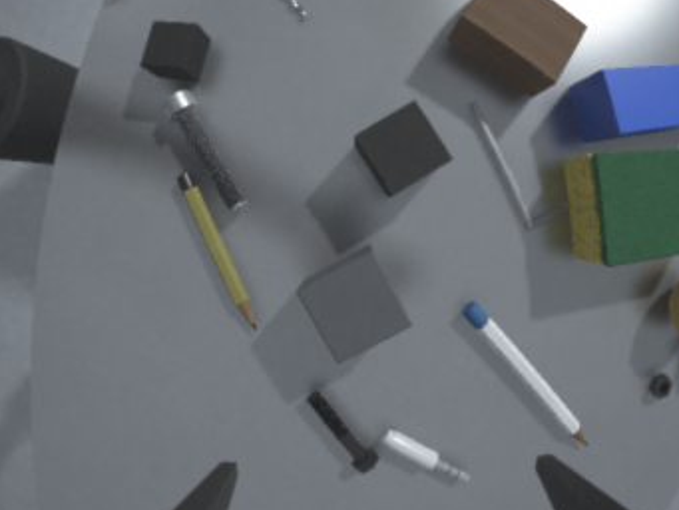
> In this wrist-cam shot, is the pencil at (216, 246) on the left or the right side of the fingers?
Easy: left.
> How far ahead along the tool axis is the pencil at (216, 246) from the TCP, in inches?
The pencil at (216, 246): 5.6 inches.
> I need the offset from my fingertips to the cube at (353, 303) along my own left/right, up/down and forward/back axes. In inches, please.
You'd move 0.4 inches to the left, 0.8 inches up and 4.3 inches forward.
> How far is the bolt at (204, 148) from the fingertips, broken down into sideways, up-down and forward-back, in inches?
Estimate: 3.6 inches to the left, 3.9 inches up and 5.5 inches forward.
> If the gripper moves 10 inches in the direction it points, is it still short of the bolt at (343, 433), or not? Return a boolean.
false
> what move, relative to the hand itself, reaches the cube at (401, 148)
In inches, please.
Estimate: 0.5 inches to the right, 3.7 inches up and 4.6 inches forward.
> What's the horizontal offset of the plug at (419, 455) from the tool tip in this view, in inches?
1.3 inches to the right, more or less.
